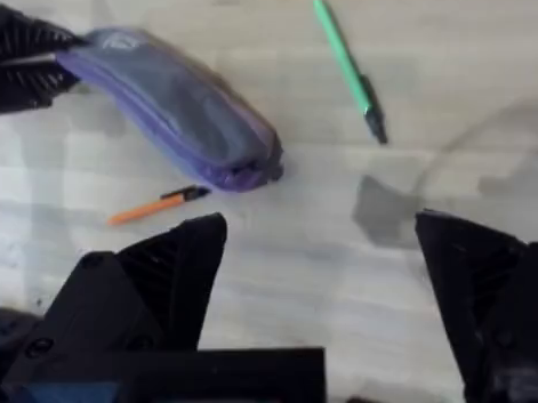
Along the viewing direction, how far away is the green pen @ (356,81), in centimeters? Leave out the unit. 35.6
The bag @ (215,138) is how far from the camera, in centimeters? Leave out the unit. 34.8
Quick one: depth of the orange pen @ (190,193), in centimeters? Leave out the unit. 43.1
